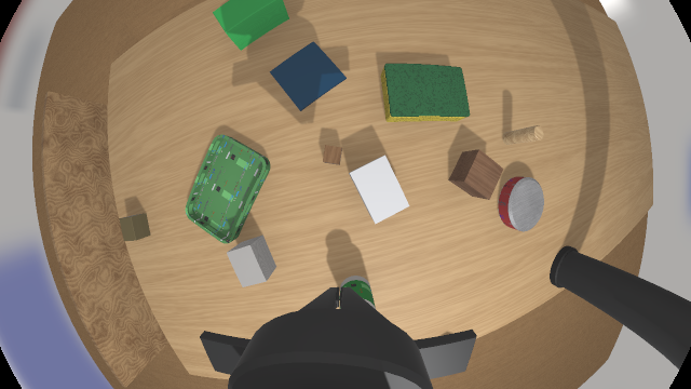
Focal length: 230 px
Looking through the camera, the sponge @ (423,93) is about 10.5 inches away.
Looking through the camera, the tray @ (226,188) is about 12.1 inches away.
Looking through the camera, the tile @ (308,76) is about 11.6 inches away.
